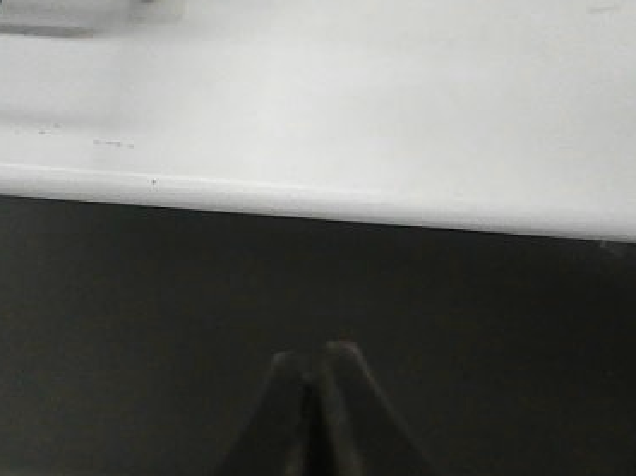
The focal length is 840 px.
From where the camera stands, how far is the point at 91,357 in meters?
1.150

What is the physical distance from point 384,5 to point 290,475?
0.397 m

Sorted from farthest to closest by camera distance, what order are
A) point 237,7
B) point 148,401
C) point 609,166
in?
point 148,401, point 237,7, point 609,166

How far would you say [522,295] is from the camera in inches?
45.60

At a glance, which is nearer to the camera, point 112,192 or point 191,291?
point 112,192

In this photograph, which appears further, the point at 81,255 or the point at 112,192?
the point at 81,255

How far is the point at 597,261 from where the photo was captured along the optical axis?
117.1cm

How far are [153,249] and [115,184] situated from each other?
31.43 inches

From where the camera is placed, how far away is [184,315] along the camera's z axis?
1166 mm

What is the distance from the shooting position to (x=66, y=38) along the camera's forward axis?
44.2 cm

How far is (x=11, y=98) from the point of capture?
1.405 ft

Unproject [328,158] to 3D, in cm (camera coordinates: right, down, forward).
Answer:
(0.5, -3.9, 41.5)

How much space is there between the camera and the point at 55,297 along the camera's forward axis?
1.181 meters

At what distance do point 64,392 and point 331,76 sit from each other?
0.834 meters

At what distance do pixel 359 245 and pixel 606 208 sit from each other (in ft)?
2.600

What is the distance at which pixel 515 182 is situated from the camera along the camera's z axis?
0.409 metres

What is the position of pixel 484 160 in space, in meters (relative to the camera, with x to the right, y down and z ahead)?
(0.081, -0.038, 0.413)

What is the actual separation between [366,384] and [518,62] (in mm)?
364

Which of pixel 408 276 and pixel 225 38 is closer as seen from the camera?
pixel 225 38

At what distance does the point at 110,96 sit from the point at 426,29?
0.169 metres

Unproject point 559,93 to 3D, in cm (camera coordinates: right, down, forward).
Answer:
(12.3, -7.4, 42.7)

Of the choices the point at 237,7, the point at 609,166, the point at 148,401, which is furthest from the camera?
the point at 148,401

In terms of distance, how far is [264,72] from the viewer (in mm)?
433
